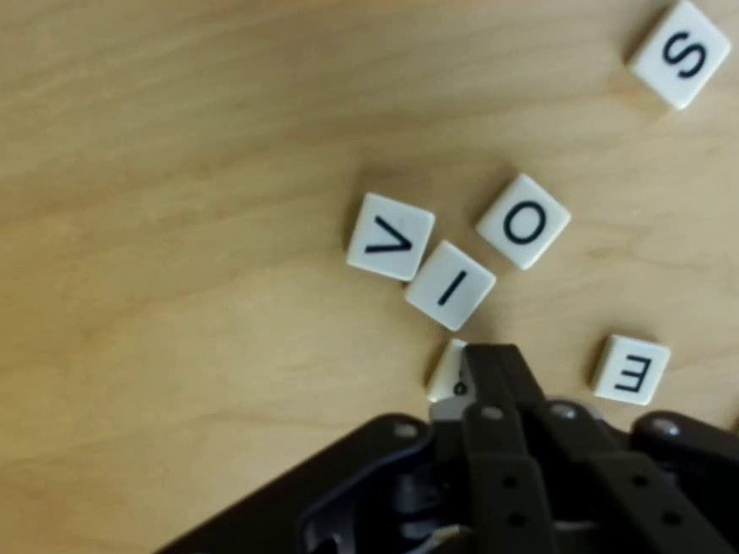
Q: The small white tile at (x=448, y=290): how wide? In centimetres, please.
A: 1.8
